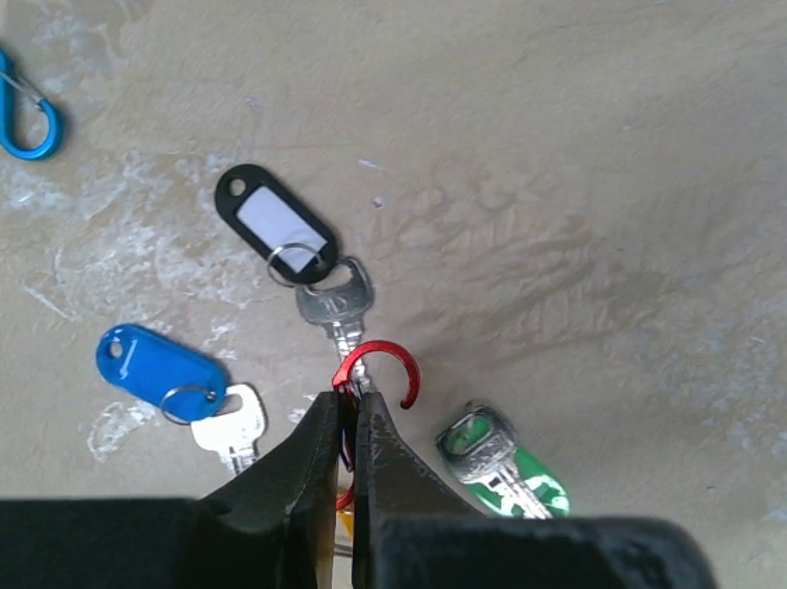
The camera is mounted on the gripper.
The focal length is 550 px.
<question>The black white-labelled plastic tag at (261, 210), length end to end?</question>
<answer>4.8 cm</answer>
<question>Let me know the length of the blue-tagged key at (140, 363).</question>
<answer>4.8 cm</answer>
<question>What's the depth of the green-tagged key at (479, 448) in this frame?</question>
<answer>17.6 cm</answer>
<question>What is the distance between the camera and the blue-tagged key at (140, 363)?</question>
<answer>18.5 cm</answer>
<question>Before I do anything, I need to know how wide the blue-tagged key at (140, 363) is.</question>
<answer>2.2 cm</answer>
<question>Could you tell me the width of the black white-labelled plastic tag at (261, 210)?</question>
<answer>2.1 cm</answer>
